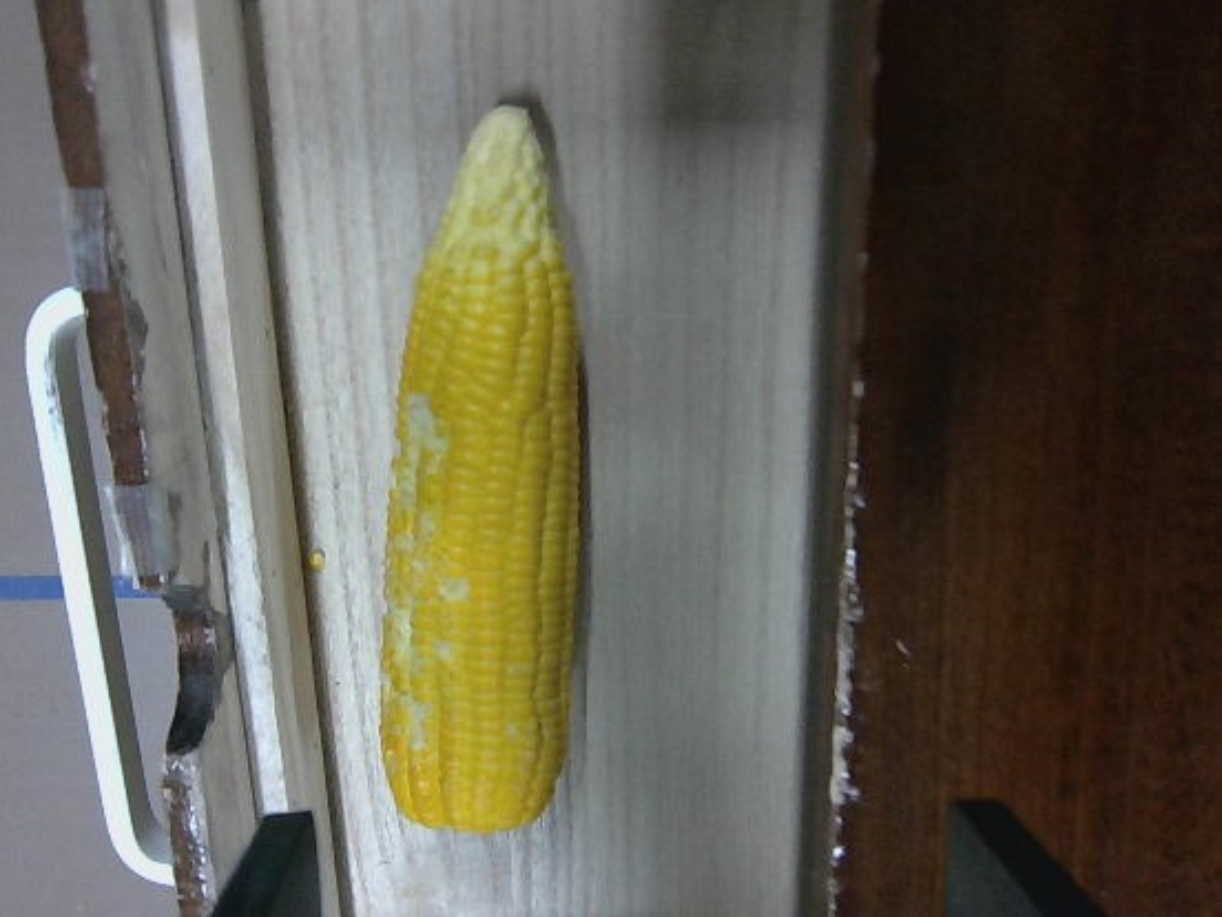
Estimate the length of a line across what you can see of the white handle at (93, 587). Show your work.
Real size ≈ 15.9 cm
Edges: (48, 298), (139, 873)
Apparent size = √((139 − 48)² + (873 − 298)²) = 582 px
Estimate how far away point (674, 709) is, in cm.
31.0
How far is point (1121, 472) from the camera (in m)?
0.20
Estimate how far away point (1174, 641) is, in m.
0.21
